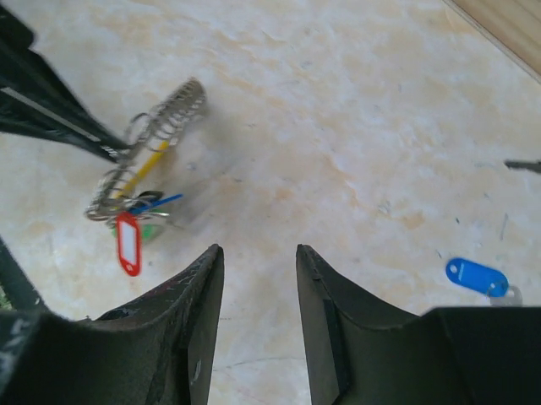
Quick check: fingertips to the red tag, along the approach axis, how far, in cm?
4.9 centimeters.
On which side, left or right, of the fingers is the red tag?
Left.
